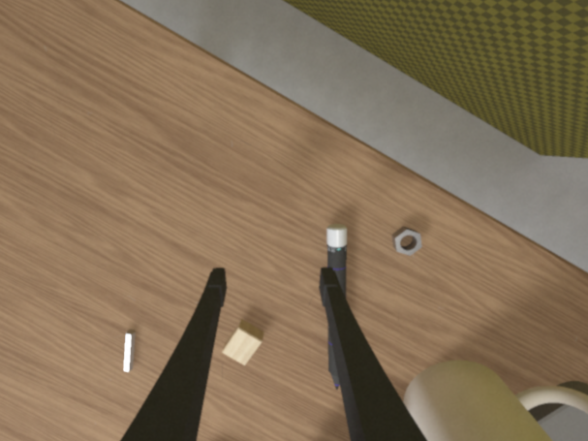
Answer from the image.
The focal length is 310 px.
Judging by eye, the marker at (340, 267) is 20.7 cm from the camera.
Point (529, 217) sits 96.2 cm from the camera.
Between point (571, 20) and point (21, 292), the one more in the foreground is point (21, 292).
The depth of the mug at (503, 429) is 18.2 cm.
Between the block at (243, 342) and point (320, 0), the one that comes first in depth is the block at (243, 342).
Measured from the camera, the farther of point (432, 96) and point (518, 261) is point (432, 96).
Point (247, 228) sits 21.4 cm from the camera.
